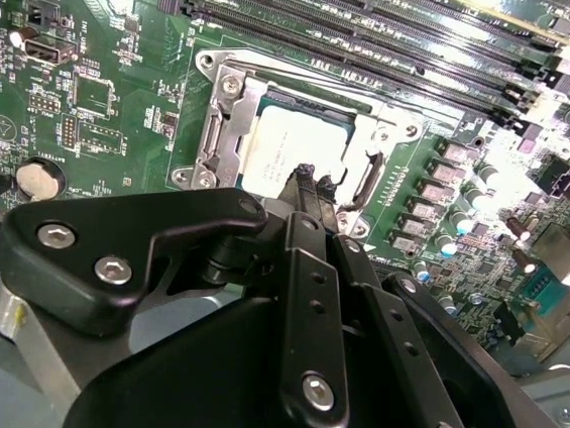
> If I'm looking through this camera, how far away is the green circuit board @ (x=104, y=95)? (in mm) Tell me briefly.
175 mm.
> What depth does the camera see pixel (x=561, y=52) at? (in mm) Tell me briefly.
About 148 mm from the camera.
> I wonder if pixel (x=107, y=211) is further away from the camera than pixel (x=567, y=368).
No.
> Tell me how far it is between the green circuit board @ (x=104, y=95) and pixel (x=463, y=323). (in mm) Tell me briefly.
Roughly 232 mm.
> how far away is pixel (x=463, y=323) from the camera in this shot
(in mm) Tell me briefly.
That's 242 mm.
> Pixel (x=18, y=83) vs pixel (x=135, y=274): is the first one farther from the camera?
Yes.
